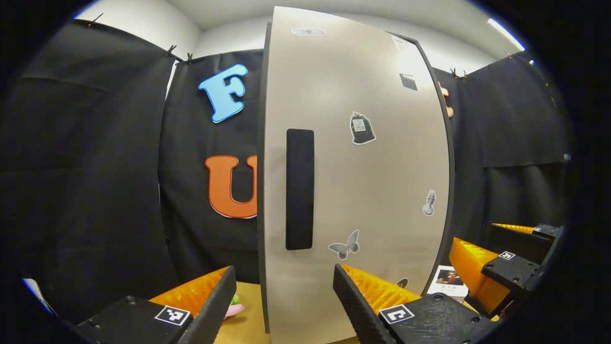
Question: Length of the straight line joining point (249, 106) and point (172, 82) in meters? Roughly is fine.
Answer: 0.51 m

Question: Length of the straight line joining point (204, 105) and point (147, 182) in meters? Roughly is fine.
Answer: 0.48 m

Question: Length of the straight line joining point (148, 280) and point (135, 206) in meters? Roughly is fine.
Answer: 0.40 m

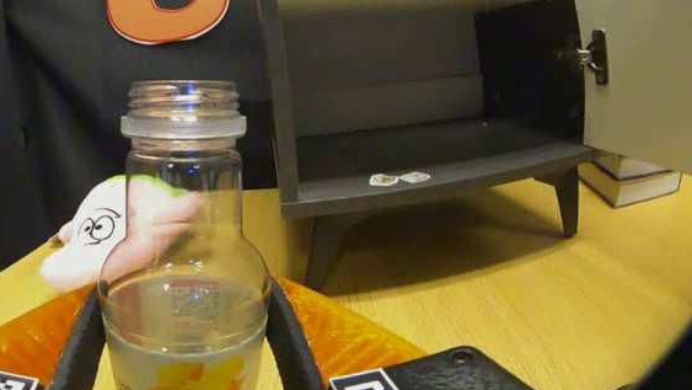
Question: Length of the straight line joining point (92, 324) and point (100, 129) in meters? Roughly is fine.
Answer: 0.71 m

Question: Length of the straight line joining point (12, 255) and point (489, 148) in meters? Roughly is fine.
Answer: 0.90 m

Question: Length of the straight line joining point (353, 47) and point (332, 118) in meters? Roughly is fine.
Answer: 0.12 m

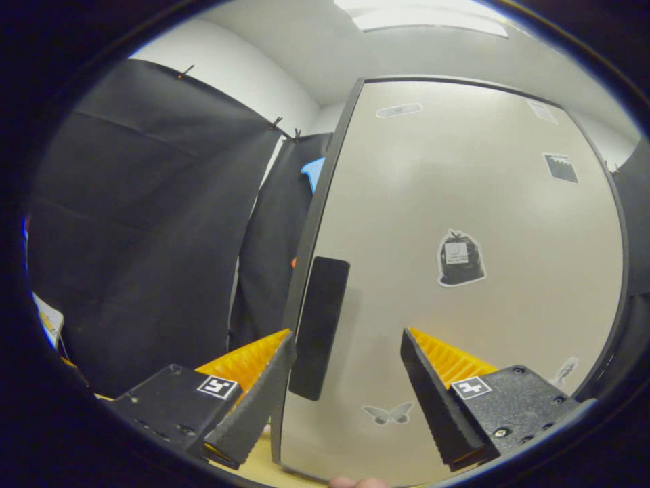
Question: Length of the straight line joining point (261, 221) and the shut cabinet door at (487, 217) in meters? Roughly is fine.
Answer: 0.73 m

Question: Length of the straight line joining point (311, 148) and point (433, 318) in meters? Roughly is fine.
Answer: 0.94 m

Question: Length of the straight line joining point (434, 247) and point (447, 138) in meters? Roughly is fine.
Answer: 0.14 m

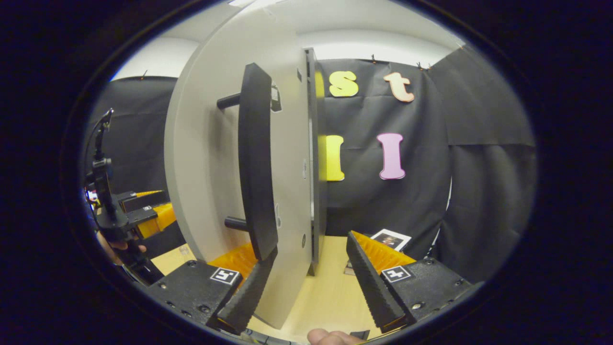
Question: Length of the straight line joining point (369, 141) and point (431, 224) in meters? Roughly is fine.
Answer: 0.70 m

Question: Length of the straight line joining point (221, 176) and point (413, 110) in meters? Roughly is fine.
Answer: 0.92 m

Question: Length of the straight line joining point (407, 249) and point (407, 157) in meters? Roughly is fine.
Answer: 0.68 m

